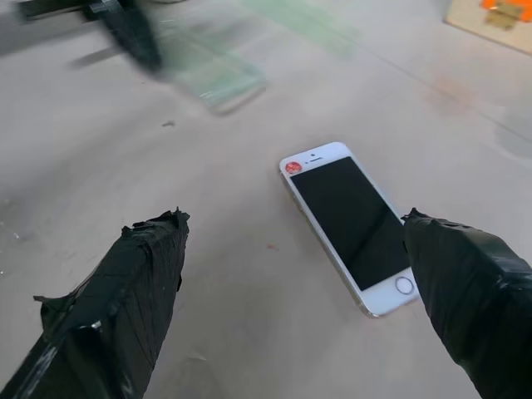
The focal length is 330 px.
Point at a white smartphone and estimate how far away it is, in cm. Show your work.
Location: (353, 224)
Opposite edges: (312, 149), (405, 303)
Span in the image = √((405 - 312)² + (303 - 149)²) = 180 px
Actual span ≈ 11.7 cm
Distance = focal length · actual span / span in the image = 330 · 11.7 / 180 = 21.4 cm
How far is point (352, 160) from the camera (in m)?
0.231
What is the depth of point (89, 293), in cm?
6.1
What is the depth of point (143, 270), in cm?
6.8
